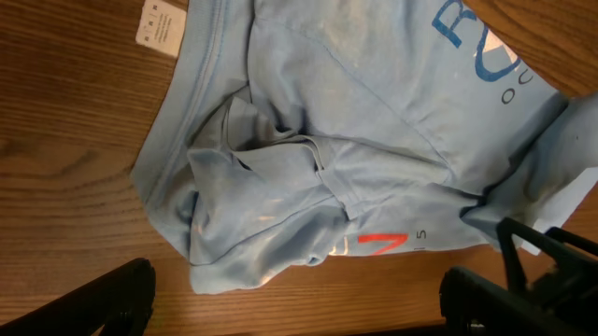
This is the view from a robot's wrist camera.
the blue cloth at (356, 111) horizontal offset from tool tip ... 4.4 cm right.
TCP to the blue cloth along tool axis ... 16.0 cm.
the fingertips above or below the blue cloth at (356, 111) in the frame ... Below.
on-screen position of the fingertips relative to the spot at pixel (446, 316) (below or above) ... Above.
